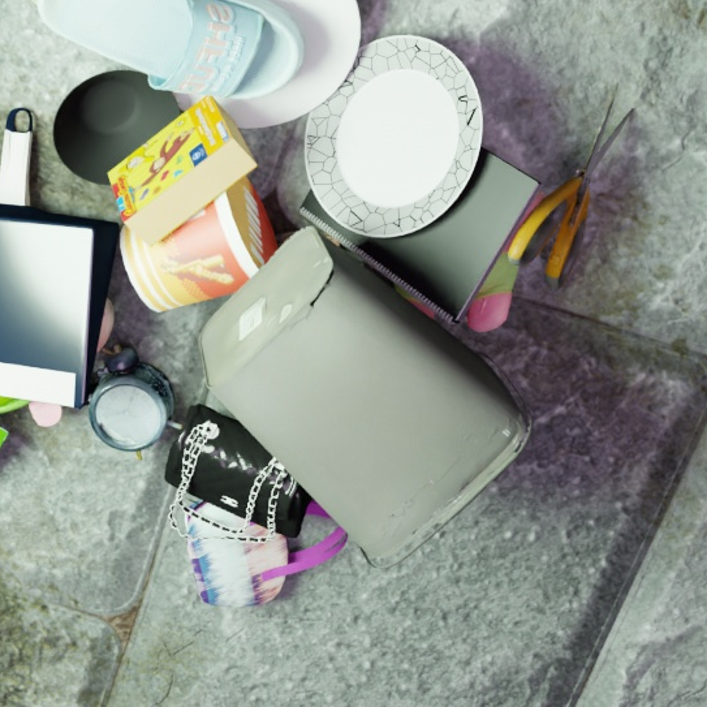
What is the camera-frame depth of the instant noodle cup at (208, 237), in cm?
116.3
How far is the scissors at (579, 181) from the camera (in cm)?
111.3
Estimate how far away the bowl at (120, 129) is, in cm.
115.4
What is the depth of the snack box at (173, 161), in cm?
111.9
